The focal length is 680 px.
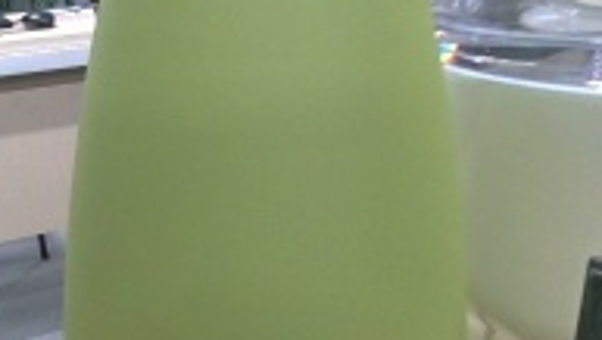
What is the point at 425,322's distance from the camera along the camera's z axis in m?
0.094

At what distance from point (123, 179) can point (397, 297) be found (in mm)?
39

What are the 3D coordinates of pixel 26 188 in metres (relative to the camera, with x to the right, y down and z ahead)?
(-0.582, 0.038, 1.380)

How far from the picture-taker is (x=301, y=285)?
0.276 feet

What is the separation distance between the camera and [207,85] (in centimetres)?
8.1

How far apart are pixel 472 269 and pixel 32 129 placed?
134.4 cm

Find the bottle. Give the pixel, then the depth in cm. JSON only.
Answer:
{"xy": [266, 251], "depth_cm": 8.3}

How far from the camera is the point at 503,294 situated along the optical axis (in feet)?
0.448

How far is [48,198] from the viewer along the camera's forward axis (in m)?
1.415

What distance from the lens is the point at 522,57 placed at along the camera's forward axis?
0.126 m

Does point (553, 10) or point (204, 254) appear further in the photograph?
point (553, 10)

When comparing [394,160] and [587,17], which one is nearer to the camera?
[394,160]

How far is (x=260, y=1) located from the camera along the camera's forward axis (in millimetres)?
81

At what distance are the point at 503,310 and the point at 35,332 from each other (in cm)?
174.4

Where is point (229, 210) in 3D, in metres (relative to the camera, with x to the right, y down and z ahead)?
(-0.009, 0.005, 0.082)

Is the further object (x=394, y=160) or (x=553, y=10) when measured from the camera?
(x=553, y=10)

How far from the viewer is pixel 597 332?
9.3cm
